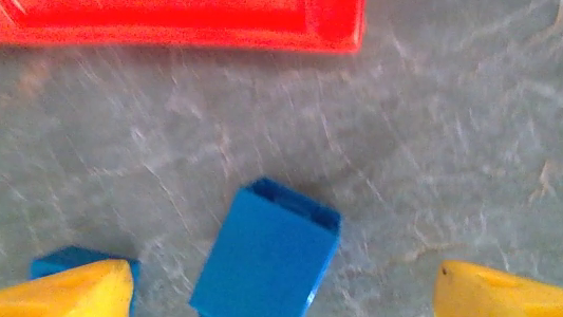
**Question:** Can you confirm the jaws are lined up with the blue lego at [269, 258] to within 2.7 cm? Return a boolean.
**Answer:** true

